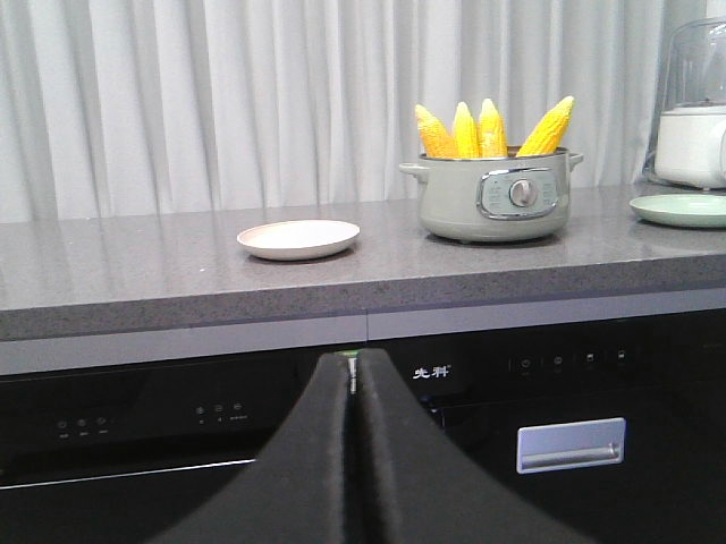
Of point (652, 100) and point (441, 510), the more distant from the viewpoint is point (652, 100).
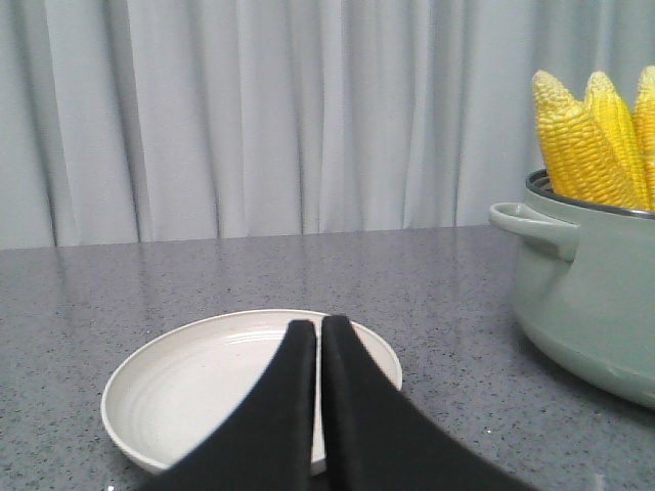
Of point (41, 178) and point (580, 246), the more distant from the viewpoint is point (41, 178).
